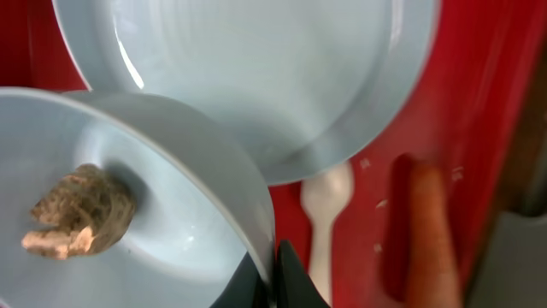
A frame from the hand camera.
(1) what depth is pixel <226, 209> at
Solution: Roughly 73 mm.
(2) What distance separates pixel <220, 103> from the camera?
Solution: Roughly 156 mm.
(3) Let me know whether pixel <528, 150> is farther from the camera than 400 mm.
Solution: Nope.
(4) How far off is pixel <492, 90> from whoever took this picture?
Solution: Roughly 185 mm.
(5) What's the camera's distance to pixel <97, 14>?
Solution: Roughly 132 mm.
(6) What's the camera depth reading for pixel <160, 277>?
Solution: Roughly 132 mm.
(7) Camera distance of pixel <193, 226>?
Solution: Roughly 121 mm.
